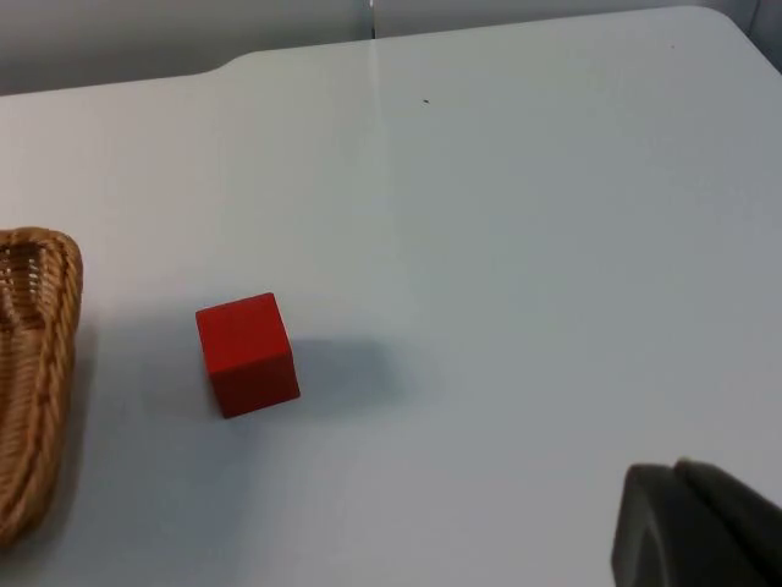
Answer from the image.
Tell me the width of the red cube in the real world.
4.8 centimeters

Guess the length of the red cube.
6.7 centimeters

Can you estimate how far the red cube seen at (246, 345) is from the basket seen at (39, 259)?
15.7 centimeters

